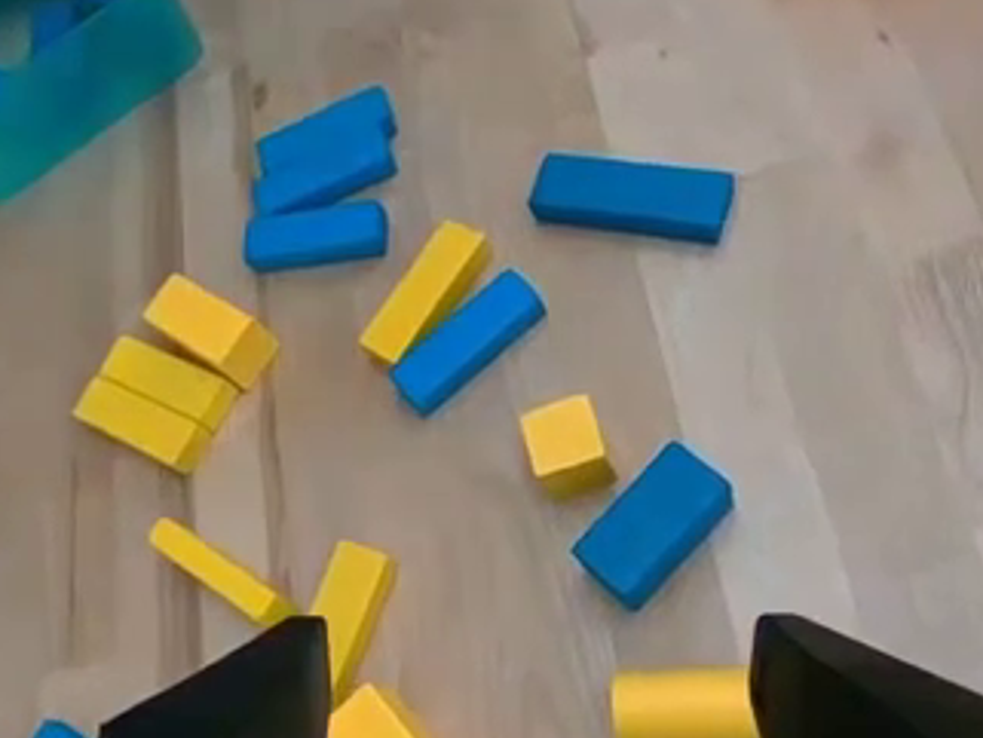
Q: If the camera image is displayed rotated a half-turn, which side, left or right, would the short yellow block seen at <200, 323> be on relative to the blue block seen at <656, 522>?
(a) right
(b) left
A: (a)
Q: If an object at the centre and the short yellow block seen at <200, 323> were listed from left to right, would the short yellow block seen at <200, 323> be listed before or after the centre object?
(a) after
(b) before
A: (b)
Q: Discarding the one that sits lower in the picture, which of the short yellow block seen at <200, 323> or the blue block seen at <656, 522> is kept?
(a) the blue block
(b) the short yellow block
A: (b)
